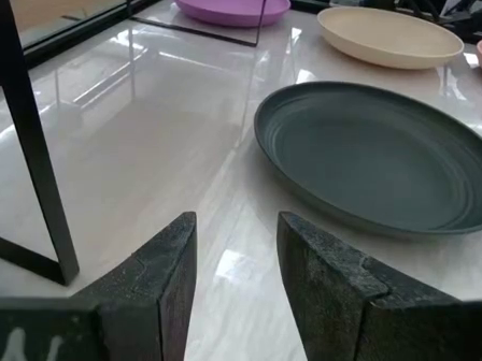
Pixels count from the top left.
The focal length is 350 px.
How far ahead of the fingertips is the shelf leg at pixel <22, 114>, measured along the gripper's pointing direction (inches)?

1.2

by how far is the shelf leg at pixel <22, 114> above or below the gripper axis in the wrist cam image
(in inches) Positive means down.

-1.2

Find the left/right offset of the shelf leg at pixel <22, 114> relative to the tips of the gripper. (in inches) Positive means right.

-3.1

